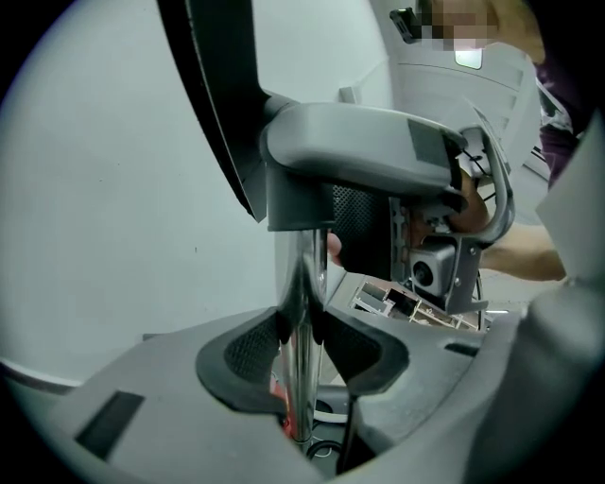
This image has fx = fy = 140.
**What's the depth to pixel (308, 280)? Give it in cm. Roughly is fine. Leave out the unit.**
7

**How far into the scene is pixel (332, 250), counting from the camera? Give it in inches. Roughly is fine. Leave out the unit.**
5

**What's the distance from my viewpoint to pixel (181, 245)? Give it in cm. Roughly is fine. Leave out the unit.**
22

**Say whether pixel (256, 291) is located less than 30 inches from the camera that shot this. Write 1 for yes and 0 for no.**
1

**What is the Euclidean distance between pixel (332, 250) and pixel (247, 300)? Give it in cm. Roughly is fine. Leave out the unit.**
40

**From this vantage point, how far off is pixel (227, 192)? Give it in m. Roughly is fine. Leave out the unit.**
0.26

